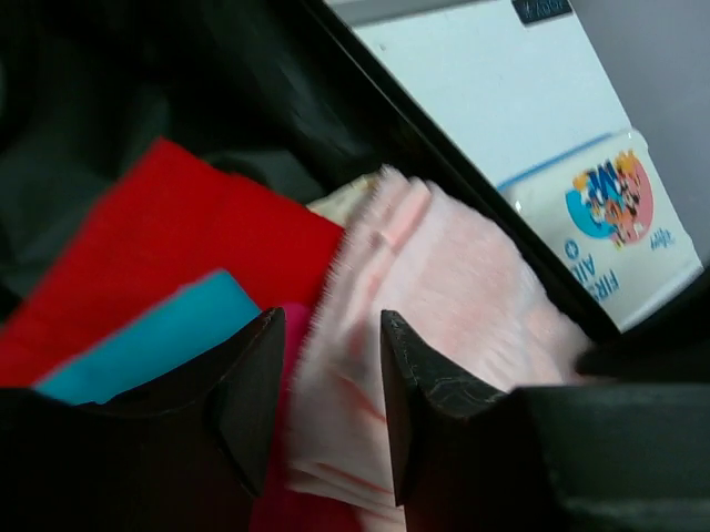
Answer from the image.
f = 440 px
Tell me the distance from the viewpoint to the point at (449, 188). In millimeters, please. I'd say 232 millimeters.
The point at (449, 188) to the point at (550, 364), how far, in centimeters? roughly 10.4 centimeters
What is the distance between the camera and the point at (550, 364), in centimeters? Maybe 21.9 centimeters.
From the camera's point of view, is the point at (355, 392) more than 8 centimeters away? yes
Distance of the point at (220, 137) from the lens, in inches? About 9.9 inches.
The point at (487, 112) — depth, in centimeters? Roughly 42.1 centimeters.
